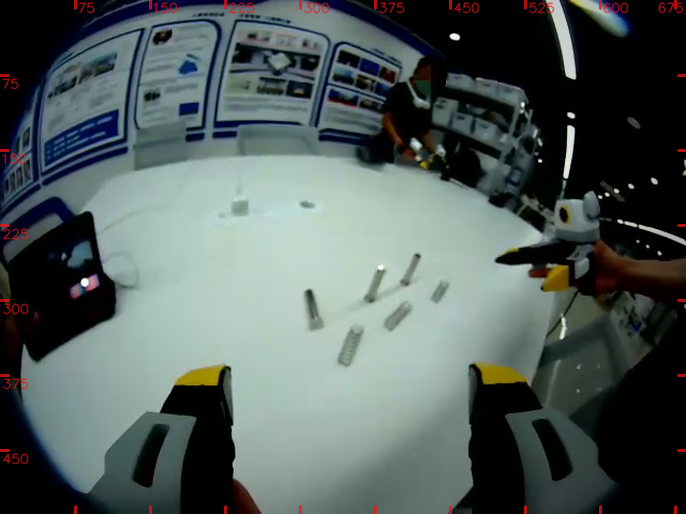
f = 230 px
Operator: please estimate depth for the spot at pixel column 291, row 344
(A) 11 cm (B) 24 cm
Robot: B
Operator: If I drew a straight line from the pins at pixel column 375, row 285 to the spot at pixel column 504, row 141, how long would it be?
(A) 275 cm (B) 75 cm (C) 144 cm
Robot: A
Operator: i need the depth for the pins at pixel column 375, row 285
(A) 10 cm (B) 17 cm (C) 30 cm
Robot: C
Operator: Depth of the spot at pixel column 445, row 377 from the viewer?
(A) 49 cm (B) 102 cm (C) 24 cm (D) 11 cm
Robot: C
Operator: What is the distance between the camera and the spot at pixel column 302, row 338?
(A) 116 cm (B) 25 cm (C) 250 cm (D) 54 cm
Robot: B
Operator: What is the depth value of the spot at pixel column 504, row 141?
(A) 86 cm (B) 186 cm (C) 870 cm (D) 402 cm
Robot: B
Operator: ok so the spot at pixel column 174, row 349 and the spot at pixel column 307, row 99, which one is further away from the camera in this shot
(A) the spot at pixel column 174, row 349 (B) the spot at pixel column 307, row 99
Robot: B
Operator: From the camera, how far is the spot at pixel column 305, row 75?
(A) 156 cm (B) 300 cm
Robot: A
